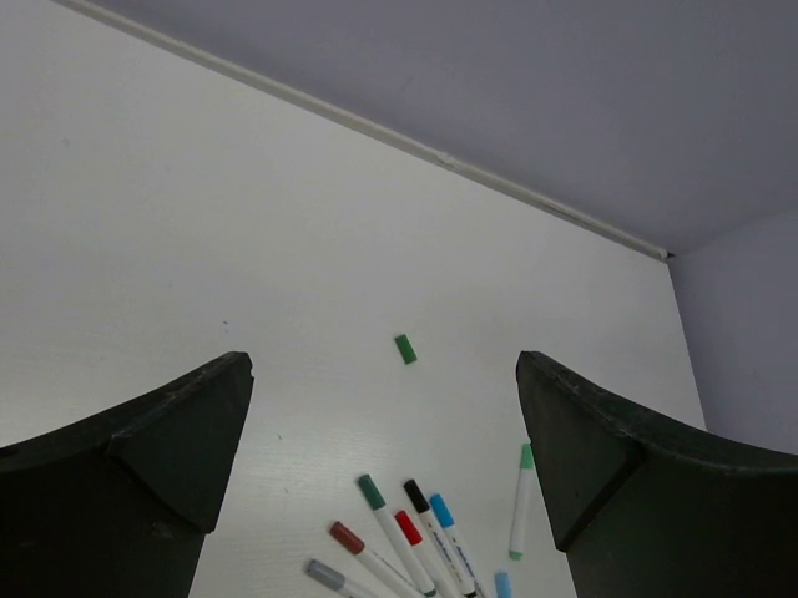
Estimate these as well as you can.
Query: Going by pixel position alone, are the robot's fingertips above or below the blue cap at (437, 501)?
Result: above
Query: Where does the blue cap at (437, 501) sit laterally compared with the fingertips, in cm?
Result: 3.9 cm to the right
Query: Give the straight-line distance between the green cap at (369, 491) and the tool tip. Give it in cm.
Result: 31.8 cm
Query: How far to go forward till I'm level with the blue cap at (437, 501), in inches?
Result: 2.6 in
